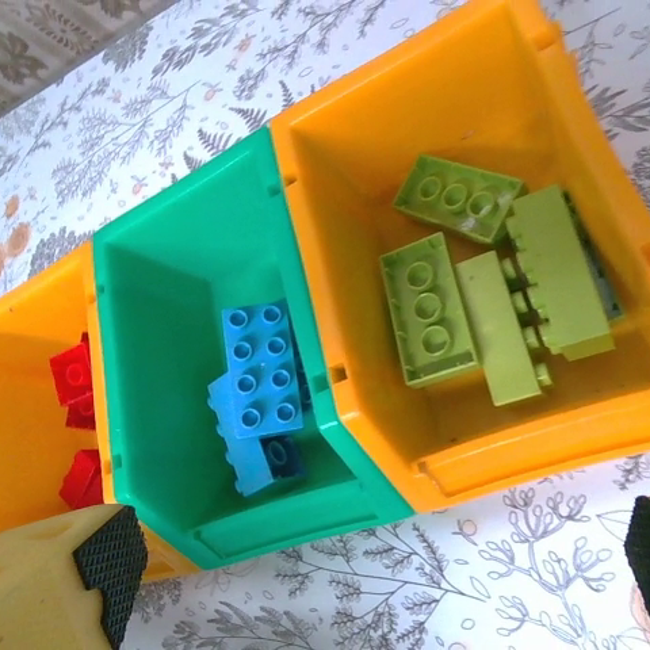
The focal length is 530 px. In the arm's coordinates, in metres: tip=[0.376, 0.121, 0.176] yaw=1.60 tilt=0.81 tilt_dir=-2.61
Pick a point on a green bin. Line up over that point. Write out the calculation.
Green bin: pixel (159, 337)
Where the gripper would land: (549, 483)
Gap right in the image ≈ -0.187 m
Gap up in the image ≈ 0.076 m
Image right, in the arm's axes = (cos(yaw), sin(yaw)) = (cos(1.60), sin(1.60)) = (-0.029, 1.000)
Image up, in the arm's axes = (-sin(yaw), cos(yaw)) = (-1.000, -0.029)
Move = gap right × image right + gap up × image up = -0.187 × (-0.029, 1.000) + 0.076 × (-1.000, -0.029) = (-0.071, -0.189) m
New position = tip + move = (0.376, 0.121) + (-0.071, -0.189) = (0.305, -0.068) m
Length of the move = √((-0.071)² + (-0.189)²) = 0.202 m
Lined up before moving (within 0.02 m)? 0.202 ≥ 0.02, so no
